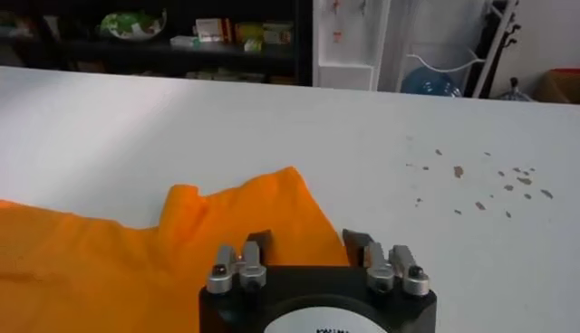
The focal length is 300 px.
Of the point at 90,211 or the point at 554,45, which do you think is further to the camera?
the point at 554,45

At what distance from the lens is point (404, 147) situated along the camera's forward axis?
0.310m

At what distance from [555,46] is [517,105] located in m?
1.559

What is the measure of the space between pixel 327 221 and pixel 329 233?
1.2 centimetres

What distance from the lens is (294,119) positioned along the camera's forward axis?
358mm

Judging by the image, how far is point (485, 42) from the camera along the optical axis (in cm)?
138.2

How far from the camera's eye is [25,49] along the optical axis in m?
2.070

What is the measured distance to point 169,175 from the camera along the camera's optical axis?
293 millimetres

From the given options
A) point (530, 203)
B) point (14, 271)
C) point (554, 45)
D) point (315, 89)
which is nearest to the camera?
point (14, 271)

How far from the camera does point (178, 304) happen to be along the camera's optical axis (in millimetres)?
194

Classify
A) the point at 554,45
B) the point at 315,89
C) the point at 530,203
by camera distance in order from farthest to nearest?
the point at 554,45 > the point at 315,89 > the point at 530,203

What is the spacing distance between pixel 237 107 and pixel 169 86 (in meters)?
0.132

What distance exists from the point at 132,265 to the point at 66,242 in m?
0.065

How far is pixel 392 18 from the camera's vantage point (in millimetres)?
1408

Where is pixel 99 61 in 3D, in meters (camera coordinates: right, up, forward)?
(-1.287, 0.701, 1.948)

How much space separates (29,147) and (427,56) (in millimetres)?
1645

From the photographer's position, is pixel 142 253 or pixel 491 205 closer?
pixel 142 253

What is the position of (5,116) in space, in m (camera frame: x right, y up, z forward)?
(-0.385, 0.069, 0.395)

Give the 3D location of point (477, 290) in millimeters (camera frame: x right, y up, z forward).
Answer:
(121, -81, 194)

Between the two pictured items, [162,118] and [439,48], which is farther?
[439,48]

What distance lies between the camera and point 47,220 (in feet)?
0.823

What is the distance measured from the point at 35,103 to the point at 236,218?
0.386m

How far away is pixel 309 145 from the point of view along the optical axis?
0.319 meters
